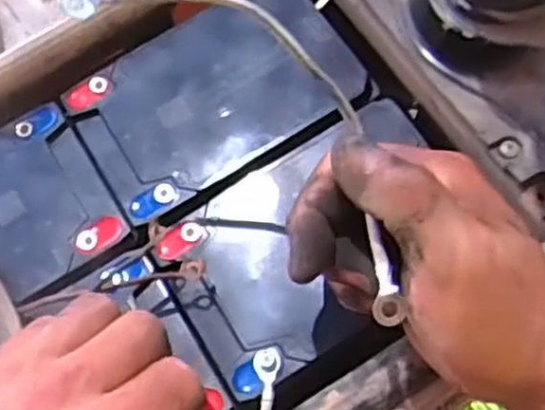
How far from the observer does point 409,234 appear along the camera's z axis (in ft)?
0.837

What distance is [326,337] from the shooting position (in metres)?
0.350

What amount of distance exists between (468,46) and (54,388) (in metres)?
0.247

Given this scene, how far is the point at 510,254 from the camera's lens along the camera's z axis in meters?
0.255

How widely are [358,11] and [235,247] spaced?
0.143 m

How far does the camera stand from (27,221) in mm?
386

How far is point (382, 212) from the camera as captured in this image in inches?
10.08

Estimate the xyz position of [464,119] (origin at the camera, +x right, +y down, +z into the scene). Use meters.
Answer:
(0.092, -0.041, 0.364)

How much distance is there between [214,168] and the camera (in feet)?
1.257

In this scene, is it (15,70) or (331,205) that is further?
(15,70)

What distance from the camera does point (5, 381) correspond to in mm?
272

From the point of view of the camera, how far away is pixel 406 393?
32.8 cm

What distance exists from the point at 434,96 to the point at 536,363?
0.160m

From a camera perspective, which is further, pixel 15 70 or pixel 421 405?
pixel 15 70

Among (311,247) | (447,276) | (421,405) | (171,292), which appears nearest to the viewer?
(447,276)

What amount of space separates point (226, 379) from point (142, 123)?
141 millimetres

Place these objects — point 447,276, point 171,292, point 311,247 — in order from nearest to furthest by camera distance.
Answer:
point 447,276 → point 311,247 → point 171,292

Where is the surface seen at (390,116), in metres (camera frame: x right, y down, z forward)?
(0.061, -0.046, 0.390)

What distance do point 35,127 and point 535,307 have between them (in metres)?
0.270

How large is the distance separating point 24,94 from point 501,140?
24.7cm

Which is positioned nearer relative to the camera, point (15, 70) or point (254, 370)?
point (254, 370)

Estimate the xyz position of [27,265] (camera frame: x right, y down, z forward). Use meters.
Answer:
(-0.124, 0.030, 0.375)

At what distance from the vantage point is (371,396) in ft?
1.062
